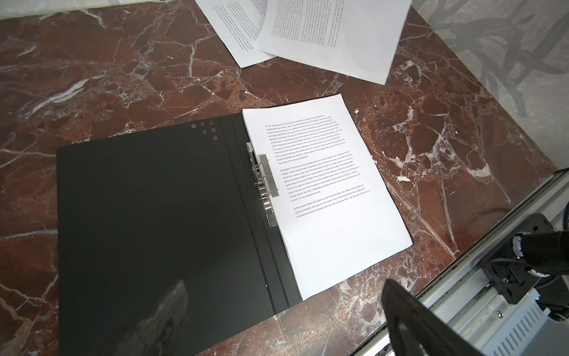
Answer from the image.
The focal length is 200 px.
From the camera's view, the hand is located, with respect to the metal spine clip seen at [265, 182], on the right.
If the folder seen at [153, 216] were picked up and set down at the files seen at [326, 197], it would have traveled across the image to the right.
